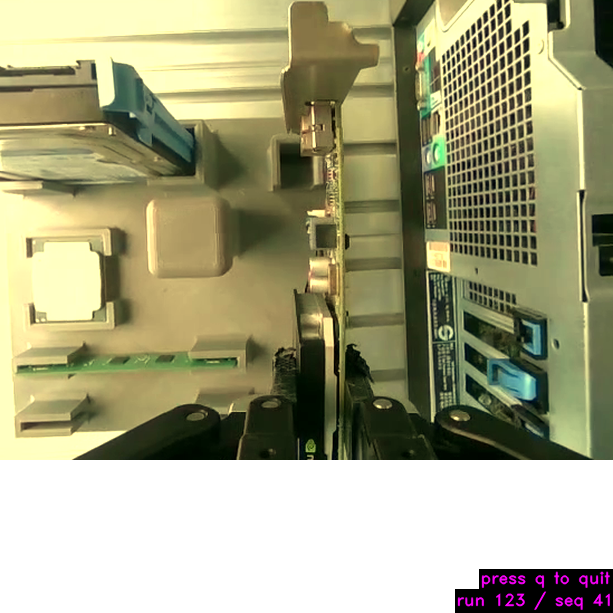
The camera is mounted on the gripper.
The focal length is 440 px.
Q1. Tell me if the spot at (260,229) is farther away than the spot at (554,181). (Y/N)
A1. Y

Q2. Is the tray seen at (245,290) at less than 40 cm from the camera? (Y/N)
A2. Y

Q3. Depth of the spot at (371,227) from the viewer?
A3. 30.7 cm

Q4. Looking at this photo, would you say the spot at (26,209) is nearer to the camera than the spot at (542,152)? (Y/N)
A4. N

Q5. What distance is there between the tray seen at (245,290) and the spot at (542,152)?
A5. 19.9 cm

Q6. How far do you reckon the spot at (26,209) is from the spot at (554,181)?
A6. 30.3 cm

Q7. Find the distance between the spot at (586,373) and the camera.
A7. 14.1 cm

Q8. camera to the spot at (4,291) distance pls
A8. 29.3 cm

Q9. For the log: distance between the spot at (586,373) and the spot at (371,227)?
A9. 17.9 cm

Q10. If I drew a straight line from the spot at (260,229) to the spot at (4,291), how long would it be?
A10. 18.0 cm

